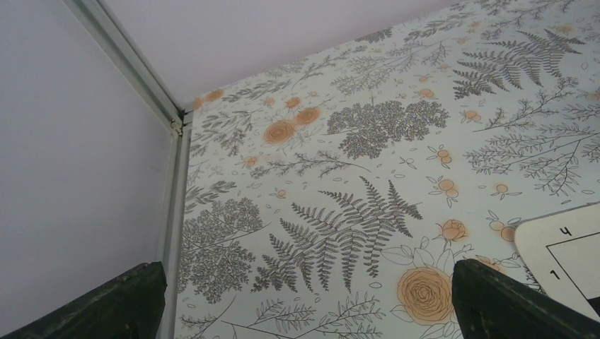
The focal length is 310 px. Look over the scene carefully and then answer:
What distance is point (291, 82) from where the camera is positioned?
0.439 m

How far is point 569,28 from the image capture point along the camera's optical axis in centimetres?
35.5

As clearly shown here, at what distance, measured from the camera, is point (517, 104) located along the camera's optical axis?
306 mm

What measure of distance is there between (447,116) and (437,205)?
111 mm

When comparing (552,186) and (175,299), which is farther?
(175,299)

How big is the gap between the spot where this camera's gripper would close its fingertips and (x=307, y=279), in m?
0.165

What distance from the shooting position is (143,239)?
13.75 inches

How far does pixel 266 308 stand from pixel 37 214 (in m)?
0.193

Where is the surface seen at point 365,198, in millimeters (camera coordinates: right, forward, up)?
(59, 284, -27)

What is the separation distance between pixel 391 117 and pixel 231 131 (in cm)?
20.3

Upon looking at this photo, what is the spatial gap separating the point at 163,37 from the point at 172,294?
346 mm

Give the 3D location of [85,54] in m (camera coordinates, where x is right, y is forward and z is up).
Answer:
(-0.256, 0.358, 0.136)

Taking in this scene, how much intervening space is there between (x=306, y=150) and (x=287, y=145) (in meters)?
0.026

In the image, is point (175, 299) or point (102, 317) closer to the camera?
point (102, 317)

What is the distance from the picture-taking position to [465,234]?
239mm

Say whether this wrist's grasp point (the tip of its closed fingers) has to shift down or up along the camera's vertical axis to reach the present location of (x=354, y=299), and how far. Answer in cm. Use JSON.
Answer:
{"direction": "down", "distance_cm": 6.5}

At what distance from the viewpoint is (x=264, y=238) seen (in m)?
0.287

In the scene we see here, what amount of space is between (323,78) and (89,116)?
0.287 metres

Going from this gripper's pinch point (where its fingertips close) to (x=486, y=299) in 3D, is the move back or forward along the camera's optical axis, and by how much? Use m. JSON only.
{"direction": "back", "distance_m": 0.019}

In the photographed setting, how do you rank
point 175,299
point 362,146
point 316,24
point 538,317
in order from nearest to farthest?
point 538,317 < point 175,299 < point 362,146 < point 316,24

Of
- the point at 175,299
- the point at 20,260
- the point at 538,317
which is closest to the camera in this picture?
the point at 538,317

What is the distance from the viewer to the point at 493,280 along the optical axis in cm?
7.5

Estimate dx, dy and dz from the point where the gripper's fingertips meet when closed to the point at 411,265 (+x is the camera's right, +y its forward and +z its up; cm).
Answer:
(8.3, 14.0, -4.1)

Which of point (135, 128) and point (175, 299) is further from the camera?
point (135, 128)

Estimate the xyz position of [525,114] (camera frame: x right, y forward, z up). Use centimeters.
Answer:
(21.9, 29.6, 5.3)

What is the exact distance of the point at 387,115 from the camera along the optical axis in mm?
346

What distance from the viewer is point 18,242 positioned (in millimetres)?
215
